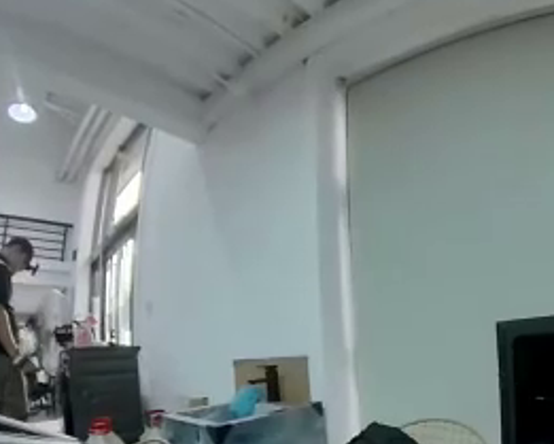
Prompt: Please report the distance between the lens and the point at (540, 287).
Response: 0.88 m

Prompt: Is the separation between the point at (251, 64) and the camera under 1 m?
Response: No

Prompt: distance camera the point at (525, 56)
Response: 1.22 m

Prompt: How far does the camera sit from the point at (389, 236)?
Response: 1.45 m

Prompt: What is the depth value of the point at (461, 154)?
Response: 1.30 m

Prompt: I need to know which is nearer the camera, the point at (277, 419) or the point at (145, 326).
Response: The point at (277, 419)

Prompt: What is the true 3D distance from the point at (540, 287) to the point at (525, 56)?
Response: 1.10 m

